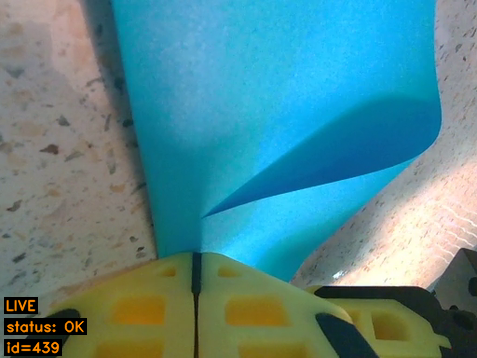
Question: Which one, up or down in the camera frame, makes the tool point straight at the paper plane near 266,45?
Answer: Up

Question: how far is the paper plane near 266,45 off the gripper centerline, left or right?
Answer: Right: 0.014 m

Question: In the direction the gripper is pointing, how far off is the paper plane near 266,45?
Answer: About 0.009 m

